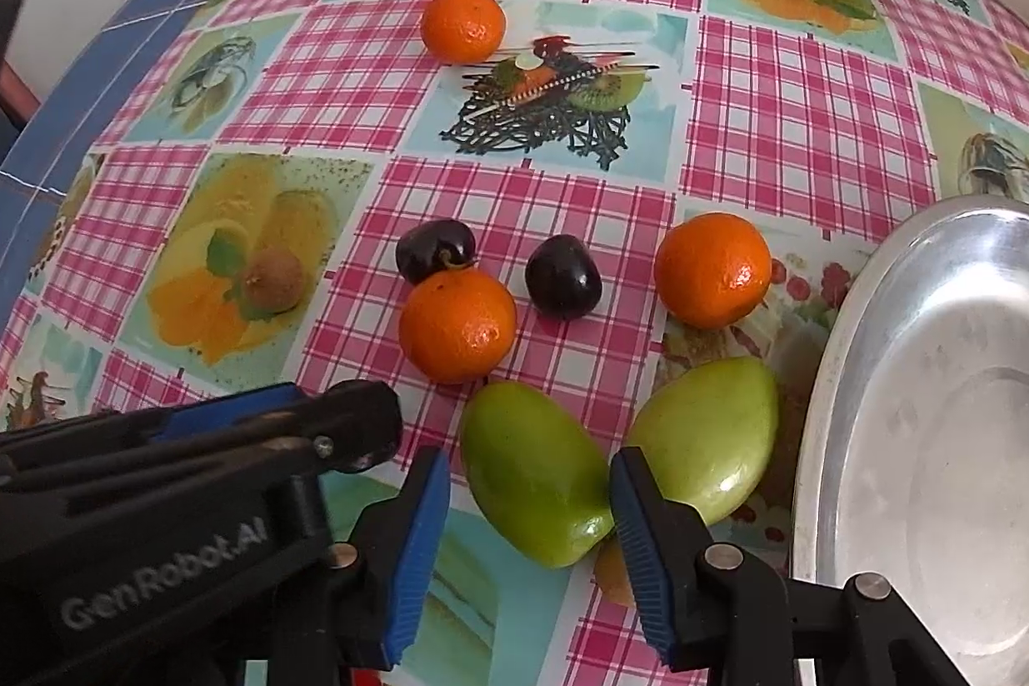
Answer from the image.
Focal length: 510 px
Which side should I shove the orange located at (x=711, y=265) from, right or left, so it slides out of the frame across the more distant side edge?
(a) right
(b) left
a

Trimming a strip off just one side edge, which side, right or left, would you crop to cut out the green mango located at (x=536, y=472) but keep the orange located at (x=711, y=265)?
(a) right
(b) left
b

